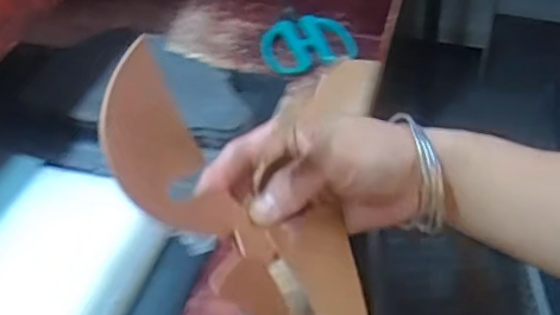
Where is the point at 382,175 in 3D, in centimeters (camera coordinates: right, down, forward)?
(5.3, 0.9, 33.7)

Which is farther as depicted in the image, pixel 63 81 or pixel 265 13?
pixel 265 13

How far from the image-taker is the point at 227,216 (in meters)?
0.323

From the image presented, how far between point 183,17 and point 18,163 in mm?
287

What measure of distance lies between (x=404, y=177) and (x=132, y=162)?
14.0 centimetres

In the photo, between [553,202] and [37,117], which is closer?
[553,202]

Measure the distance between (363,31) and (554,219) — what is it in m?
0.371

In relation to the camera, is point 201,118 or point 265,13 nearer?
point 201,118

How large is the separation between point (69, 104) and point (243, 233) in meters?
0.294

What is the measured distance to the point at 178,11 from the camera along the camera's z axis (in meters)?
0.729

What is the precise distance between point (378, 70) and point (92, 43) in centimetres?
27.5

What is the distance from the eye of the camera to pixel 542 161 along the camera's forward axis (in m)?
0.358

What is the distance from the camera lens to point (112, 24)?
74.2 cm

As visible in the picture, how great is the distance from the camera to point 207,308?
46.3 cm

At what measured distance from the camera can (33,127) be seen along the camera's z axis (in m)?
0.560

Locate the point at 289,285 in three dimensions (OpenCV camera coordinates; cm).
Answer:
(0.6, 6.7, 35.7)

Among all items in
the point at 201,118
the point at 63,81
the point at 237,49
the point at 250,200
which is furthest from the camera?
the point at 237,49

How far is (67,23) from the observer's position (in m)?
0.733

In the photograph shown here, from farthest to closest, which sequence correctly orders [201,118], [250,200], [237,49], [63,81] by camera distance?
[237,49] → [63,81] → [201,118] → [250,200]

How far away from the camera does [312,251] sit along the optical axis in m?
0.365

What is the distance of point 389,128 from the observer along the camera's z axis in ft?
1.157

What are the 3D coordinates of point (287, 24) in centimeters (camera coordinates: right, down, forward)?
(0.7, -13.6, 67.3)

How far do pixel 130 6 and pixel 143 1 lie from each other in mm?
15
